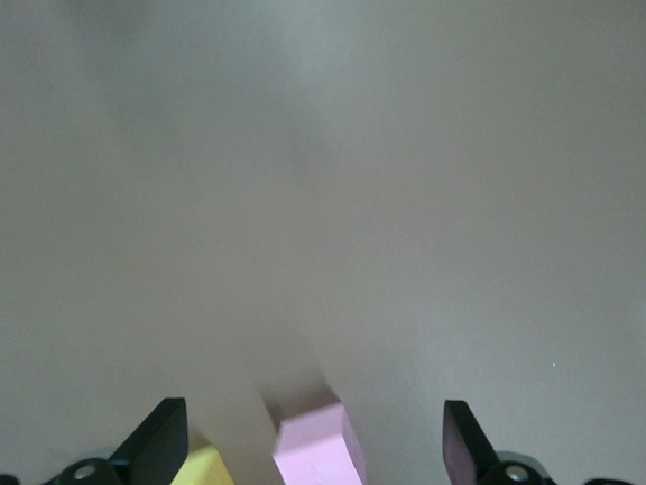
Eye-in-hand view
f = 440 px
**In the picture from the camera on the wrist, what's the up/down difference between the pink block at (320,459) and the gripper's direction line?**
down: 0.119 m

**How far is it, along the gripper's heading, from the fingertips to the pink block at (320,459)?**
approximately 0.183 m

